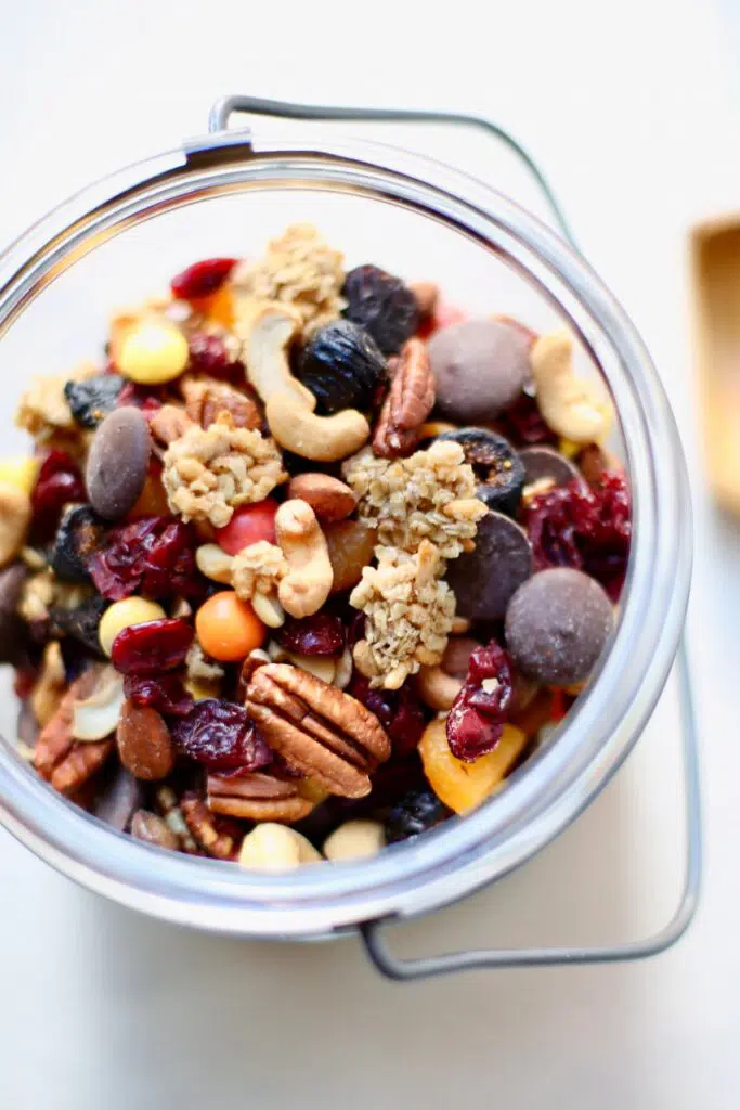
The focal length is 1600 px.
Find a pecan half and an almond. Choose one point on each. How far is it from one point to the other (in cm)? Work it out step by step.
Pecan half: pixel (317, 728), depth ≈ 30.7 cm
Almond: pixel (144, 743), depth ≈ 31.2 cm
Gap across the image ≈ 3.4 cm
Depth gap = 31.2 − 30.7 = 0.5 cm
Total distance = √(gap across the image² + depth gap²) = √(3.4² + 0.5²) = 3.4 cm
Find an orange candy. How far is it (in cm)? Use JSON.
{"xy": [229, 628], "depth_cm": 31.0}
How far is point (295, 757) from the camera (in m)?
0.308
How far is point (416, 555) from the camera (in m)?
0.304
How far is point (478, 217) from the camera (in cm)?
33.0
